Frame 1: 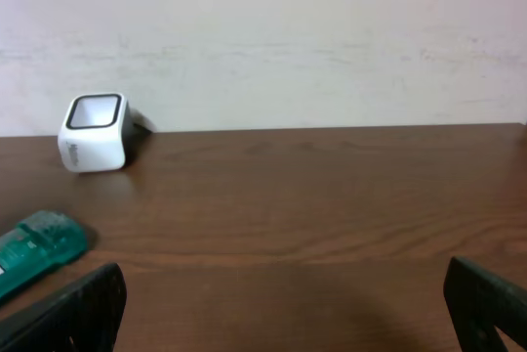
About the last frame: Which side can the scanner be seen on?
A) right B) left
B) left
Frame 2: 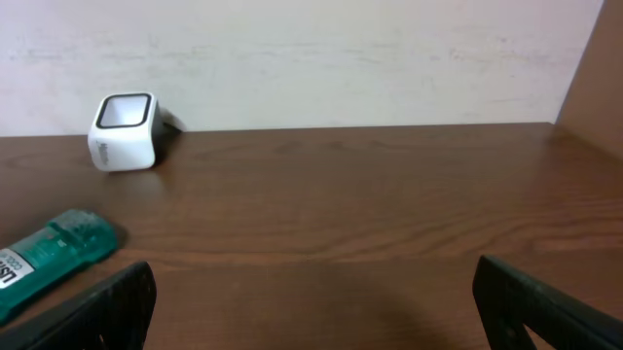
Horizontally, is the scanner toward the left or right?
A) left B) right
A) left
